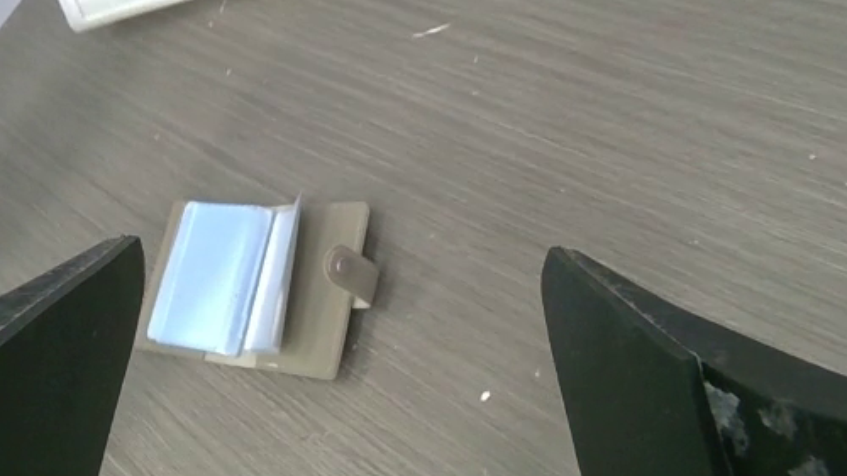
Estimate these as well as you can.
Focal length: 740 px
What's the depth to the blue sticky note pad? About 0.473 metres.
